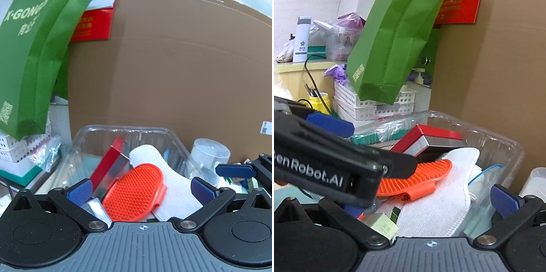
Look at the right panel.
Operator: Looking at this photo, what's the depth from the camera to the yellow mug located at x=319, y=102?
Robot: 55.8 cm
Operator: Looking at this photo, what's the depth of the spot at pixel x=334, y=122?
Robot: 19.1 cm
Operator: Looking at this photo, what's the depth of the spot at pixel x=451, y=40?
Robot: 41.1 cm
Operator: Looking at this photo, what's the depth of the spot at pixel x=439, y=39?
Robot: 44.1 cm
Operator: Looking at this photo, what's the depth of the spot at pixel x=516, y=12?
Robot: 25.8 cm
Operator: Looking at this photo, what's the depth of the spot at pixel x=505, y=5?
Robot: 27.1 cm
